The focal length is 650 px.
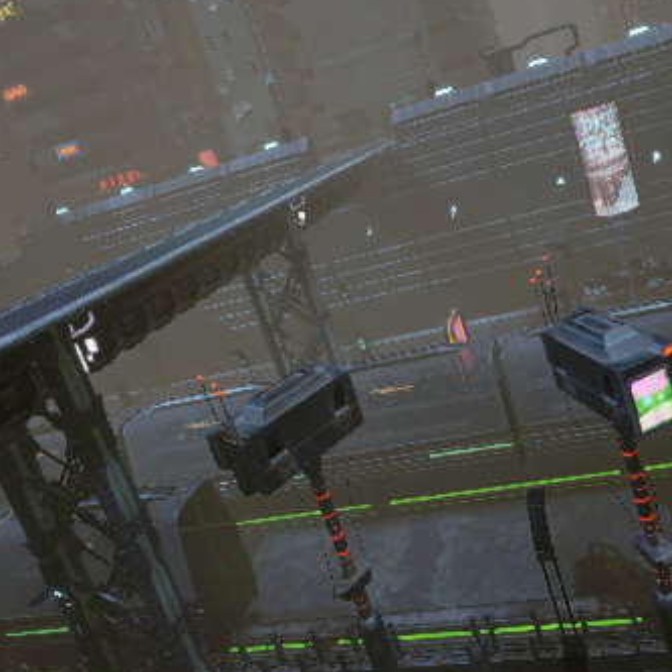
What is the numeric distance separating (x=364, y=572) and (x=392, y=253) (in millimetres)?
28012

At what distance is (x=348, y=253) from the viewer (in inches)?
1653

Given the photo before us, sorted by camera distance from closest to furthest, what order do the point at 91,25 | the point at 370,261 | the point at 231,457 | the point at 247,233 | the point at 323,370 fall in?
1. the point at 231,457
2. the point at 323,370
3. the point at 247,233
4. the point at 370,261
5. the point at 91,25

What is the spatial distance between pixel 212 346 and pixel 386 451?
25324mm

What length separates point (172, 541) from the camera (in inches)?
914

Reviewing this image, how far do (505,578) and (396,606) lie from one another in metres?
3.69

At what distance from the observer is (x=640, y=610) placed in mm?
17894

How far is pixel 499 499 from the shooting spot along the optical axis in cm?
2562

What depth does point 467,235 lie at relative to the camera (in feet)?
127

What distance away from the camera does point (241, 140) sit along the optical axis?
54.5 m

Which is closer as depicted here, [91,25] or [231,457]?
[231,457]

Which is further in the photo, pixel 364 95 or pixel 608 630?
pixel 364 95

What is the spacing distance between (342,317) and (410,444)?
65.2 ft

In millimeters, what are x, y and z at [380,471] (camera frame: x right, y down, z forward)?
(1872, 4986, 26028)

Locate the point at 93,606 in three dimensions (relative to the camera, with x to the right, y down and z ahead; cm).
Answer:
(-592, 656, 1854)

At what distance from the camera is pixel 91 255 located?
48.2 m

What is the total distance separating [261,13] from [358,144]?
17.4 m

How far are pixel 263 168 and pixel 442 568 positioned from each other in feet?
90.5

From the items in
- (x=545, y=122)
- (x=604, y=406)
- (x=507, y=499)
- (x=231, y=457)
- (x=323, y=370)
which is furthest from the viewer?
(x=545, y=122)

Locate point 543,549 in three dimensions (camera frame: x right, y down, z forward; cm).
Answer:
(430, 425, 1361)

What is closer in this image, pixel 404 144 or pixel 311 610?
pixel 311 610

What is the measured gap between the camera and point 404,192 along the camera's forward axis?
3897 centimetres

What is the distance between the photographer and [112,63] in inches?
2181
